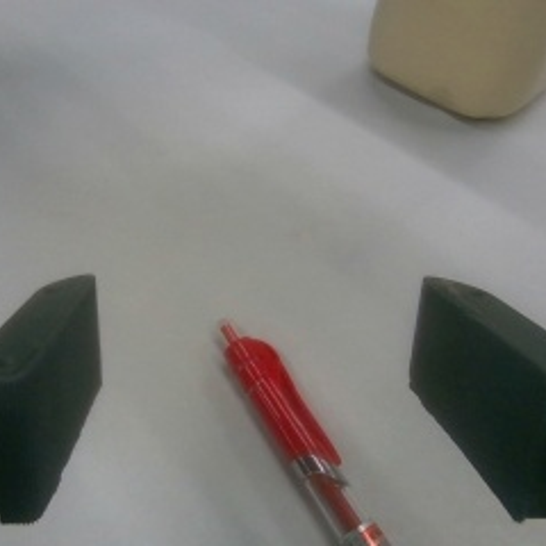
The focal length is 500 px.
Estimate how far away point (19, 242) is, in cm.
21.2
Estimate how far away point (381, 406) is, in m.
0.163
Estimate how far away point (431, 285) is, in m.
0.092
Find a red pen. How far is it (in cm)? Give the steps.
Position in the image: (305, 449)
Endpoints: (281, 448), (318, 426)
Apparent size = √((318 - 281)² + (448 - 426)²) = 43 px
Physical size ≈ 1.3 cm
Distance = focal length · physical size / apparent size = 500 · 1.3 / 43 = 15.1 cm
